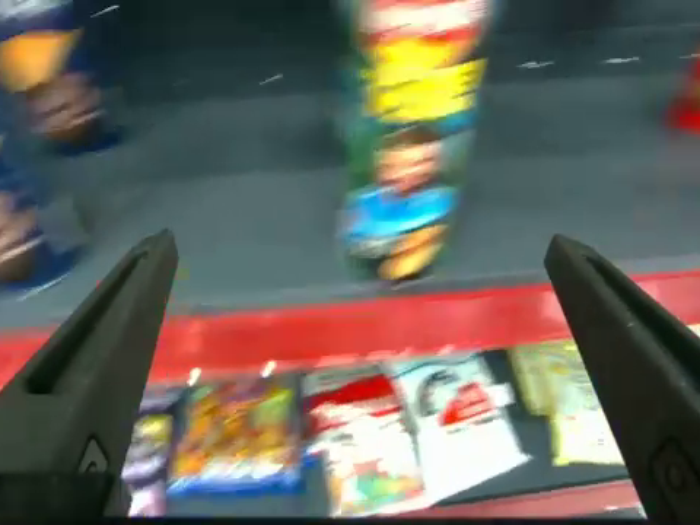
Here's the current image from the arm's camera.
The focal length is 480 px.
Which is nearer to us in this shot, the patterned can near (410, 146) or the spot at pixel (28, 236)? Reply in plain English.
In this photo, of the patterned can near (410, 146) and the spot at pixel (28, 236), the one closer to the camera is the patterned can near (410, 146).
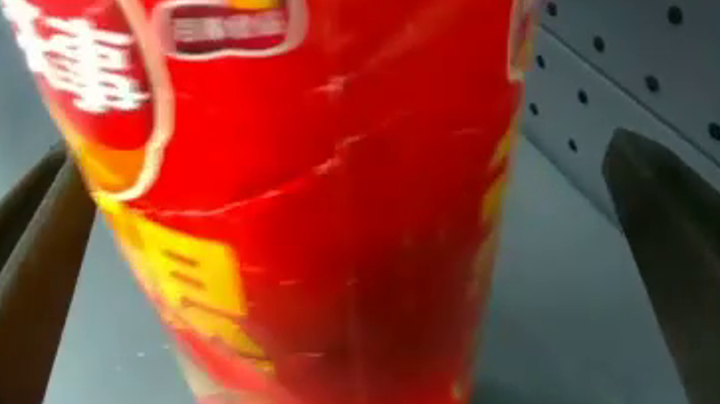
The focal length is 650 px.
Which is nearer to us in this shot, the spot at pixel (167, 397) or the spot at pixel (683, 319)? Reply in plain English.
In this photo, of the spot at pixel (167, 397) and the spot at pixel (683, 319), the one closer to the camera is the spot at pixel (683, 319).
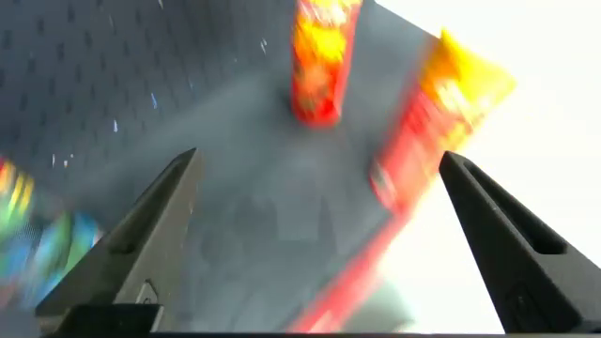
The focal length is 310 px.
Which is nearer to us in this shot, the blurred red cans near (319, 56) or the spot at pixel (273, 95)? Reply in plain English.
In this photo, of the blurred red cans near (319, 56) and the spot at pixel (273, 95), the one closer to the camera is the blurred red cans near (319, 56).
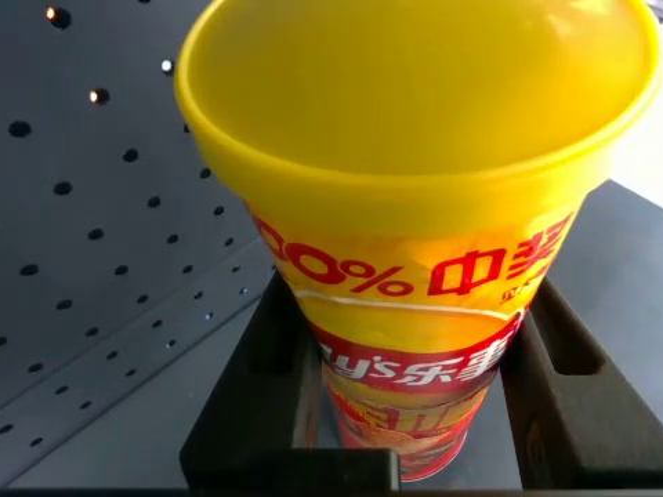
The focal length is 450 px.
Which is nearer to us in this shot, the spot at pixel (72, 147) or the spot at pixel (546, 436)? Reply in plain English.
In this photo, of the spot at pixel (72, 147) and the spot at pixel (546, 436), the one closer to the camera is the spot at pixel (546, 436).
